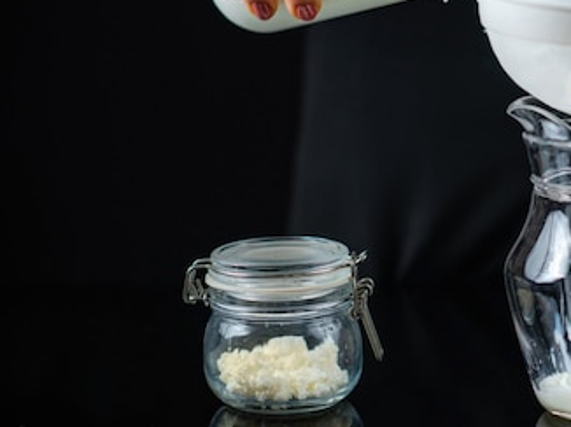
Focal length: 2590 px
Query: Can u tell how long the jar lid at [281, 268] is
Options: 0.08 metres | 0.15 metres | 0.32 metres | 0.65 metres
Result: 0.08 metres
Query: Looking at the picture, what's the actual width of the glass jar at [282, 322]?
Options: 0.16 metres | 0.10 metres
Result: 0.10 metres
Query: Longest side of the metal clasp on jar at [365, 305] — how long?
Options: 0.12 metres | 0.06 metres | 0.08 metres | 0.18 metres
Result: 0.06 metres
